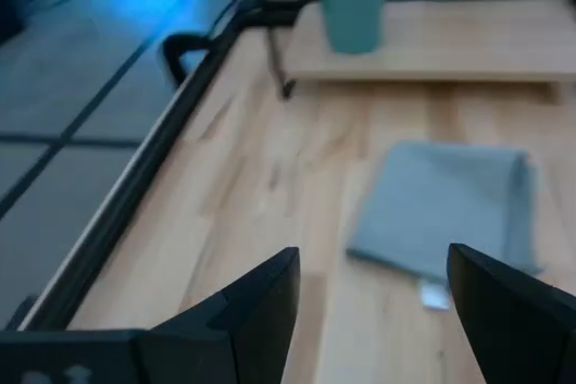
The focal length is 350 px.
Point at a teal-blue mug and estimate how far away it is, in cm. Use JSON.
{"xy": [347, 39], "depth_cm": 44.7}
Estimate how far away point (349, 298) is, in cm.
31.0
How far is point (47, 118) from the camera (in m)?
1.961
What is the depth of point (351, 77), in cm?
45.7
